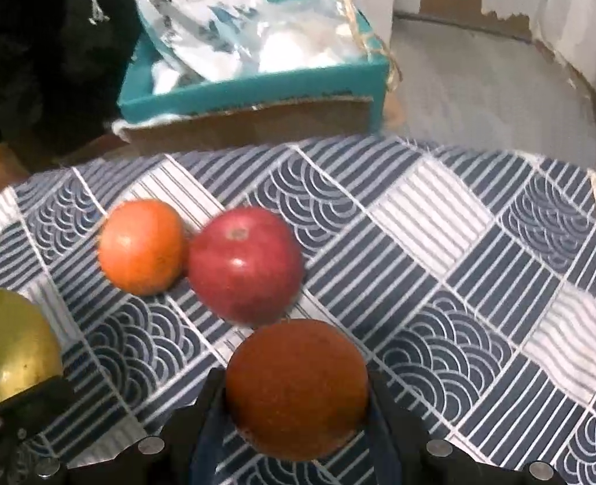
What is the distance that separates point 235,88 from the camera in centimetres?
40.1

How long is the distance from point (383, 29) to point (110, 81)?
0.782m

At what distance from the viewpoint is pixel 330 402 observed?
0.095 m

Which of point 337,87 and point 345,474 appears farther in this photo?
point 337,87

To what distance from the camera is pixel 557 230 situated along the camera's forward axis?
0.776 ft

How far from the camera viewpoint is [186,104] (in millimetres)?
408

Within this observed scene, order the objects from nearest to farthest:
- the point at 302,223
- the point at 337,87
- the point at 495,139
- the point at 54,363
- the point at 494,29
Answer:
the point at 54,363, the point at 302,223, the point at 337,87, the point at 495,139, the point at 494,29

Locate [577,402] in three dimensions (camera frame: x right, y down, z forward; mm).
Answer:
(191, 99, 167)

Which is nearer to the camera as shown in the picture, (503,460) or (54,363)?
(54,363)

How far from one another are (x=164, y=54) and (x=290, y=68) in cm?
18.8

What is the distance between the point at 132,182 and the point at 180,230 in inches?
3.42

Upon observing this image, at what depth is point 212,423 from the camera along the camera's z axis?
3.51 inches

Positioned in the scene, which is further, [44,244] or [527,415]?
[44,244]

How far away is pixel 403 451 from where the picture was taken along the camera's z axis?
7.2cm

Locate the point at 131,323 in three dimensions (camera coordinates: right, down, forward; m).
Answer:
(-0.119, 0.055, 0.230)

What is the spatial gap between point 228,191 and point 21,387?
0.196 m

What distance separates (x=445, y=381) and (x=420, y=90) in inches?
39.01

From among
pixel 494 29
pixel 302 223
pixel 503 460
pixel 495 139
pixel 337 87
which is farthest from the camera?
pixel 494 29

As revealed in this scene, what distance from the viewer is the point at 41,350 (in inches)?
4.88

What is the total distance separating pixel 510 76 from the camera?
104.4 cm

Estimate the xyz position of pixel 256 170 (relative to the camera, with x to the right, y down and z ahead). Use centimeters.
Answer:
(-3.1, -5.5, 26.6)

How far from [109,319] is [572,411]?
33.5cm

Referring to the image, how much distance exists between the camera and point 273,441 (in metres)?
0.095
